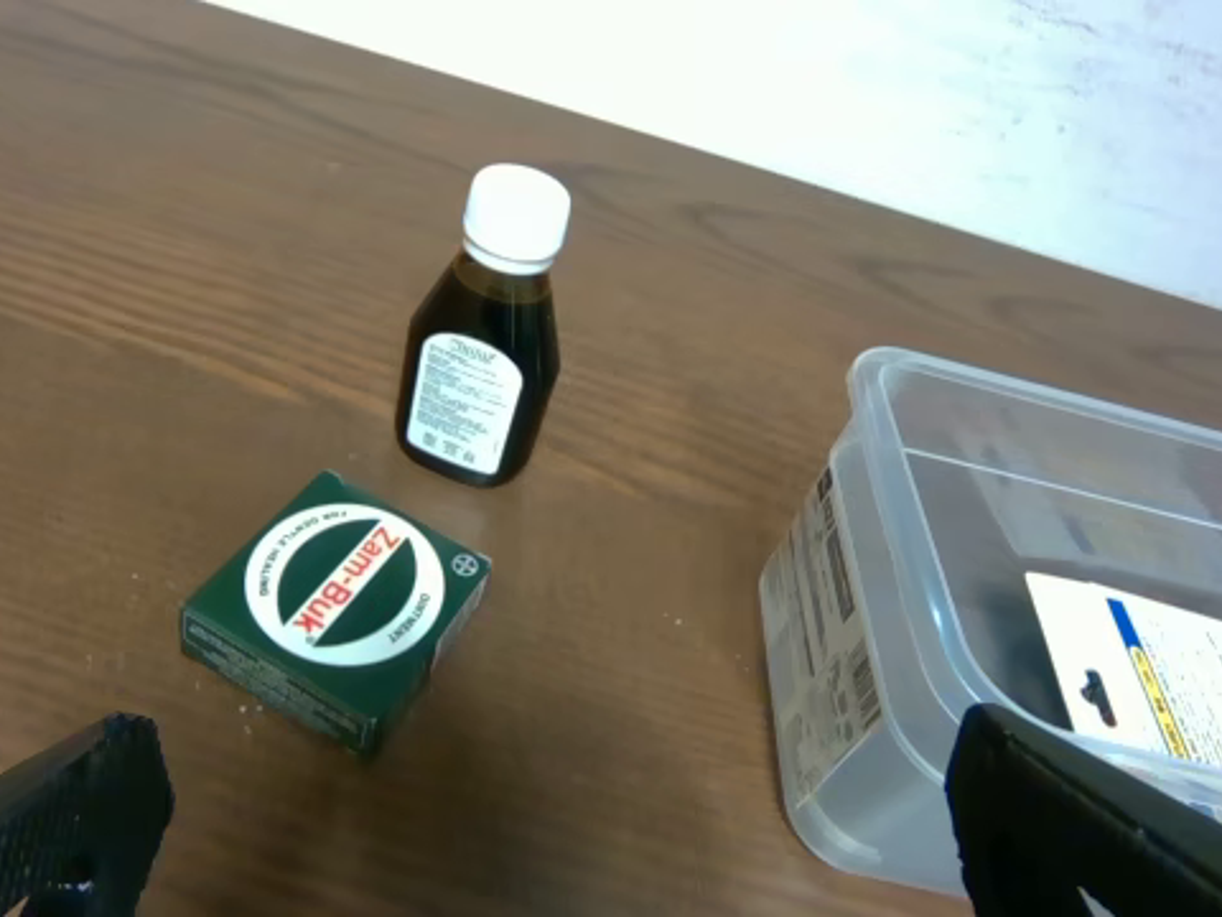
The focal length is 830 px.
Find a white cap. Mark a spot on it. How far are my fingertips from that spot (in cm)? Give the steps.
Where the fingertips would meet: at (531, 753), depth ≈ 9.5 cm
White cap: at (518, 207), depth ≈ 24.2 cm
Ahead = object depth − fingertip depth = 24.2 − 9.5 = 14.7 cm
Right of the fingertips ≈ -0.5 cm
Down from the fingertips ≈ -10.8 cm
Total distance = √(ahead² + right² + down²) = √(14.7² + (-0.5)² + (-10.8)²) = 18.2 cm
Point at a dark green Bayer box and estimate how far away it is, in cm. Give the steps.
Pixel: (324, 620)
Edges: (266, 705), (392, 510)
Span in the image = √((392 − 266)² + (705 − 510)²) = 232 px
Physical span ≈ 6.6 cm
Depth = focal length × physical span ÷ span in the image = 830 × 6.6 ÷ 232 = 23.6 cm
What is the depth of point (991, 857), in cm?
7.4
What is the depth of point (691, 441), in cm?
35.7
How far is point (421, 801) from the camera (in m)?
0.23
